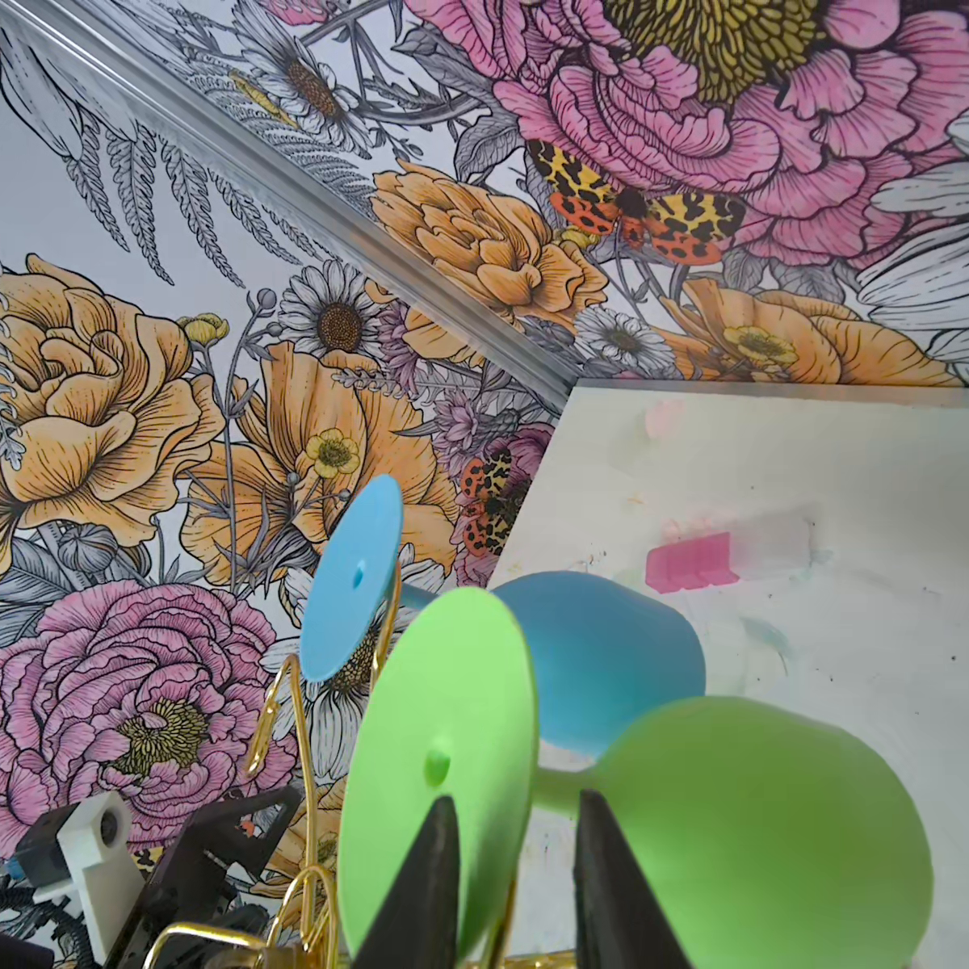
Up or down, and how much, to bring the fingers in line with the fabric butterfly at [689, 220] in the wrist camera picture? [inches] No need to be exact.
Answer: Up by 3 in
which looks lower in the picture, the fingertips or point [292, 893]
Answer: Point [292, 893]
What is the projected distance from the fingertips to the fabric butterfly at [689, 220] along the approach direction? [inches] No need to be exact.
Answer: 14 in
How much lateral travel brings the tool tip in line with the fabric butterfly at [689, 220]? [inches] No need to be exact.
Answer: Right by 5 in
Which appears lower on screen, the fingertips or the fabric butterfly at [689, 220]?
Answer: The fingertips
